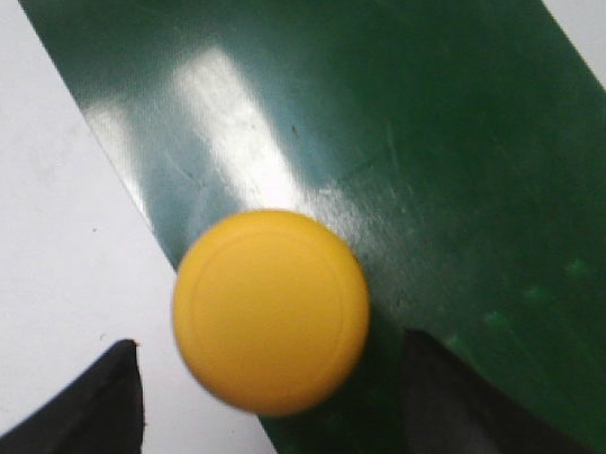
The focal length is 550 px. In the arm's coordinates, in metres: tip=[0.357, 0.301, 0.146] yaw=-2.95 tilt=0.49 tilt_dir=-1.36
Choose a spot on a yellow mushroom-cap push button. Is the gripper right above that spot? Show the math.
Yellow mushroom-cap push button: pixel (271, 309)
Going straight down, the gripper lands at: (281, 379)
Gap right in the image: about -0.002 m
Gap up in the image: about 0.016 m
Image right, in the arm's axes = (cos(yaw), sin(yaw)) = (cos(-2.95), sin(-2.95)) = (-0.982, -0.190)
Image up, in the arm's axes = (-sin(yaw), cos(yaw)) = (0.190, -0.982)
Move = gap right * image right + gap up * image up = -0.002 * (-0.982, -0.190) + 0.016 * (0.190, -0.982) = (0.005, -0.015) m
Goal = tip + move = (0.357, 0.301) + (0.005, -0.015) = (0.362, 0.286) m
Length of the move = sqrt(0.005^2 + (-0.015)^2) = 0.016 m
Lined up (within 0.02 m)? 0.016 < 0.02, so yes
